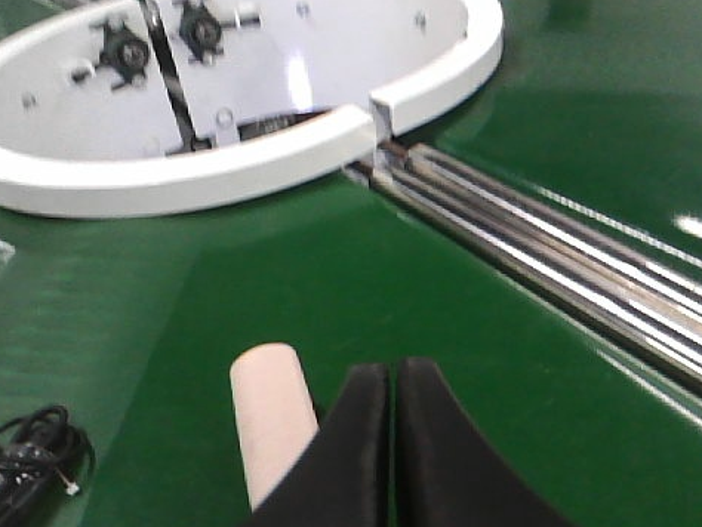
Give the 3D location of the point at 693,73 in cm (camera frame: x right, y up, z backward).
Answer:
(34.9, 19.4, -72.8)

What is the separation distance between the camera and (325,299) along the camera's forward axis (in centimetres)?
52.2

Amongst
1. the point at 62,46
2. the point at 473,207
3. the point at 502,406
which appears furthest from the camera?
the point at 62,46

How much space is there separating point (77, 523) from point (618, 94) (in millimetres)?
598

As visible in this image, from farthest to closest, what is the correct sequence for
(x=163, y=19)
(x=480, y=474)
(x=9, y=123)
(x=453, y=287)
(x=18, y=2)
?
(x=18, y=2) → (x=163, y=19) → (x=9, y=123) → (x=453, y=287) → (x=480, y=474)

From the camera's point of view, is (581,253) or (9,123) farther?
(9,123)

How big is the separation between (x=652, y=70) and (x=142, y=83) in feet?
2.297

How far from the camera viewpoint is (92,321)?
538mm

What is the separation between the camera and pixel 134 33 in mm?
1035

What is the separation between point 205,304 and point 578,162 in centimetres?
33.4

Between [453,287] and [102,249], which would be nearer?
[453,287]

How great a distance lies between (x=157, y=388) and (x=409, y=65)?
0.710 metres

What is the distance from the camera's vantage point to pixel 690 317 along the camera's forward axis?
457mm

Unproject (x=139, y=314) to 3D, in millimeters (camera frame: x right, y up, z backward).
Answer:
(-150, -36, -537)

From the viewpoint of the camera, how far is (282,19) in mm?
1118

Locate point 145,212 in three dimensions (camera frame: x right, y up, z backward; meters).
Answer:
(-0.174, 0.044, -0.632)

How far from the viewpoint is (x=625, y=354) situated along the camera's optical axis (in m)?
0.441

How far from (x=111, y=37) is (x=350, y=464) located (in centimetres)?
104.3

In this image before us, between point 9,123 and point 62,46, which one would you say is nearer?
point 9,123

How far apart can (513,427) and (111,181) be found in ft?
1.292

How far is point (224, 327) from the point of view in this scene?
513 mm

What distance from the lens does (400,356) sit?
0.468 metres

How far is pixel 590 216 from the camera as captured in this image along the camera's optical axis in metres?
0.558
